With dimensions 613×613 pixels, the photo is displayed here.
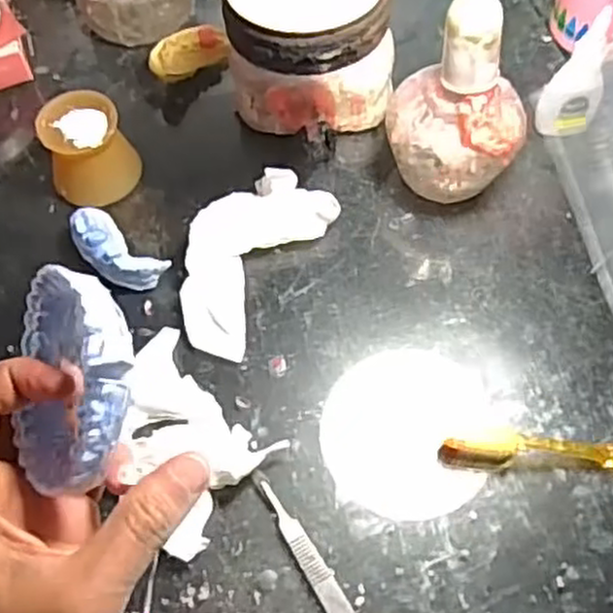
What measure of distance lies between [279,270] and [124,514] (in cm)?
20.4

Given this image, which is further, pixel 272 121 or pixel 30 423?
pixel 272 121

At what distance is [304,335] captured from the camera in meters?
0.402

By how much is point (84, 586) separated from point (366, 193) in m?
0.287

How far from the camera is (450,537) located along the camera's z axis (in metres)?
0.350

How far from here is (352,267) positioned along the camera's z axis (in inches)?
16.65

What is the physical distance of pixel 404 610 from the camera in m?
0.335

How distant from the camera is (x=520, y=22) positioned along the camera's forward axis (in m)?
0.510

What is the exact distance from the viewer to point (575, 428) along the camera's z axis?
37.1 cm

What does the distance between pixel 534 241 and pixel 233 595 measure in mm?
253

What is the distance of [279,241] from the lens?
16.57 inches

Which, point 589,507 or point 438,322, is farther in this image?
point 438,322

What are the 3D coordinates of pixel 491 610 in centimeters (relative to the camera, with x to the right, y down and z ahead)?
(8.4, 13.8, 33.3)

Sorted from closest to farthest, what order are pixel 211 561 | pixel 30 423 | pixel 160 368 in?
pixel 30 423, pixel 211 561, pixel 160 368

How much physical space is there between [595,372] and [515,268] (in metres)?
0.073

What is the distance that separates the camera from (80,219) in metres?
0.414

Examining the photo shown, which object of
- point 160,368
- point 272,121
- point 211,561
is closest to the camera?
point 211,561

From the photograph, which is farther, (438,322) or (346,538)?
(438,322)

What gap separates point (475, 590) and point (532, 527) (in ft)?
0.134

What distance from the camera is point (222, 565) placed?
0.344 meters

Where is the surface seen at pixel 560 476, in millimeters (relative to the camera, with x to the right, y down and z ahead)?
(124, 83, 361)

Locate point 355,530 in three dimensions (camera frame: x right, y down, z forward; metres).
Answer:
(0.023, 0.107, 0.351)

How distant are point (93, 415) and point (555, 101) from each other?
325mm
